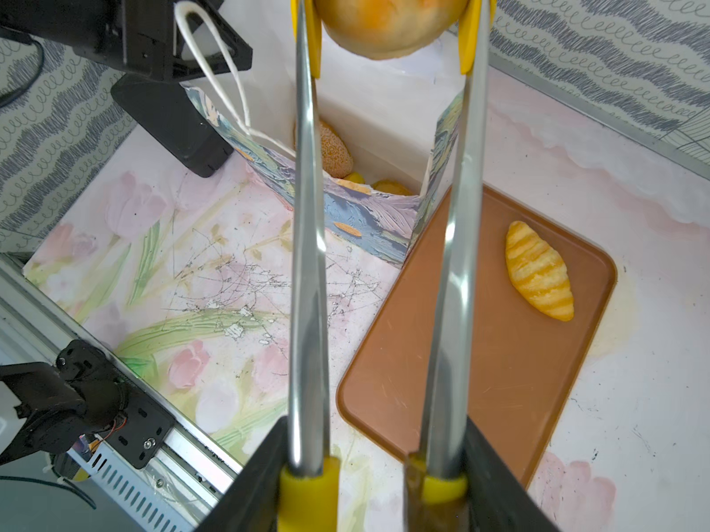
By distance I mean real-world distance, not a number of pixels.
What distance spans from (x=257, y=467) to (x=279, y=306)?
0.392 meters

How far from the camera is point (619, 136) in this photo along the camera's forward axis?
453mm

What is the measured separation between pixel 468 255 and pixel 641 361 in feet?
1.661

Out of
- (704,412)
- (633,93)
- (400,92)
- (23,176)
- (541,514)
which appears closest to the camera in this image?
(541,514)

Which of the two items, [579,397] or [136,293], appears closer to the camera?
[579,397]

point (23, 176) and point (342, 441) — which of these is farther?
point (23, 176)

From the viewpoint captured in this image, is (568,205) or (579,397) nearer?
(579,397)

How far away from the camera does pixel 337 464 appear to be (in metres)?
0.077

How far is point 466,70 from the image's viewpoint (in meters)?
0.084

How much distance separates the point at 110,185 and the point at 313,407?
61.7cm

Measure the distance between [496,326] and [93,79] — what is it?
723mm

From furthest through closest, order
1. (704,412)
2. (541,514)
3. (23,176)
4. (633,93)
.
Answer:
(23,176), (633,93), (704,412), (541,514)

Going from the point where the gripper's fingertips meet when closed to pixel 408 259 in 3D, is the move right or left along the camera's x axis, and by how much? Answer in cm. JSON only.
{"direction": "right", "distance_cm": 7.4}

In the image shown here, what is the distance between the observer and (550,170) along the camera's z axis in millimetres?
453

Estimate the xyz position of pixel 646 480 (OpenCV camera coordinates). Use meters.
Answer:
(0.379, 0.260, 0.373)

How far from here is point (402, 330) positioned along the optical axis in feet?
1.411

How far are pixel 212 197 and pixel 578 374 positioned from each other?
595mm

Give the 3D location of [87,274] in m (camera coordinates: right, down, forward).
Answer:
(-0.421, 0.012, 0.493)

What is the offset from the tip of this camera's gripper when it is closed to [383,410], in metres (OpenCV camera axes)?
(0.035, 0.137, 0.318)

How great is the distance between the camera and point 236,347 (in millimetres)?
451

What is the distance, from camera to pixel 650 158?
0.441m

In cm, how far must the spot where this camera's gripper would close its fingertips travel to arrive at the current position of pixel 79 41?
24.9

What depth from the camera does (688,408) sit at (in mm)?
381

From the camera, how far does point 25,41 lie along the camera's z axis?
0.571 ft

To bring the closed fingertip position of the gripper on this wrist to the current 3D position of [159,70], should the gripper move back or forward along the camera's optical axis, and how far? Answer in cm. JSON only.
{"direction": "forward", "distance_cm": 9.5}

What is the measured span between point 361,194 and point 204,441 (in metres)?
0.411

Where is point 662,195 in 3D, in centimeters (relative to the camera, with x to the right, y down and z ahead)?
(47.2, -10.0, 43.1)
